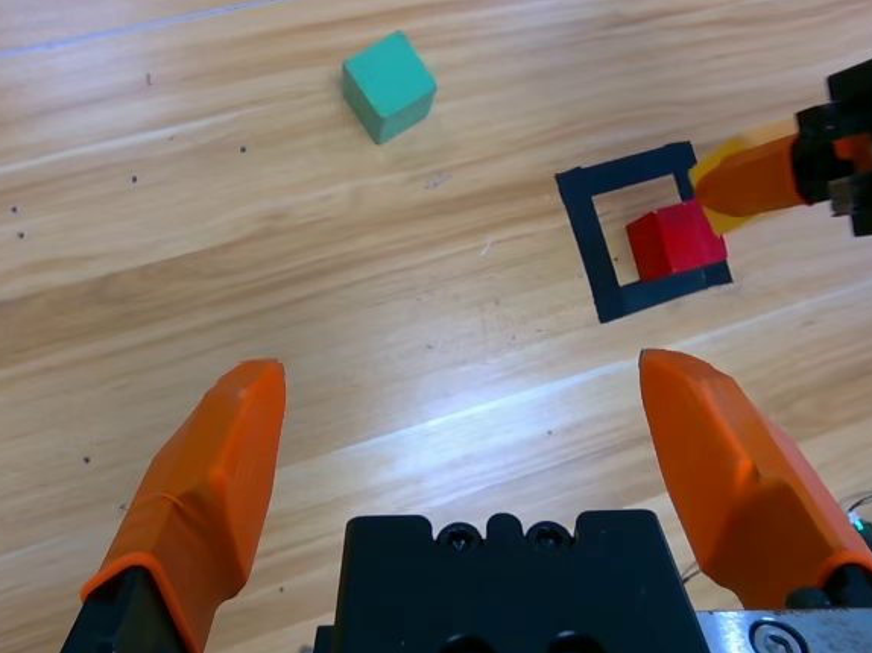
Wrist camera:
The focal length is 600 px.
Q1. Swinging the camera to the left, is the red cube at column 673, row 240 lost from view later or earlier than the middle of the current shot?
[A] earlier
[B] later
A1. A

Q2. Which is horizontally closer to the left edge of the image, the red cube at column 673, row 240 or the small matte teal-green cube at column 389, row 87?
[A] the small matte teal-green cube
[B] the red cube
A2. A

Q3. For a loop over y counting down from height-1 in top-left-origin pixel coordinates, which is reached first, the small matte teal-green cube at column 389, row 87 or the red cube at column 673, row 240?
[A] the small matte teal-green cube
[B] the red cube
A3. B

